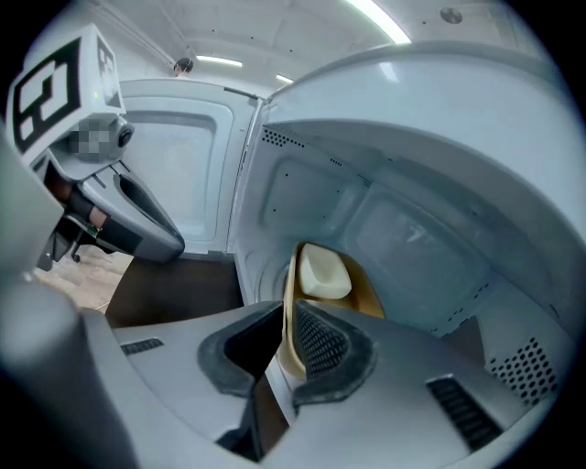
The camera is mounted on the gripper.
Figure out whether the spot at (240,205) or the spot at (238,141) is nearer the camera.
spot at (238,141)
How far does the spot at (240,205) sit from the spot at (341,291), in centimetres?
17.5
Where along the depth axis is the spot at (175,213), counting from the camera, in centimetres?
17.5
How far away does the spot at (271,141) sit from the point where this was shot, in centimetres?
15.2
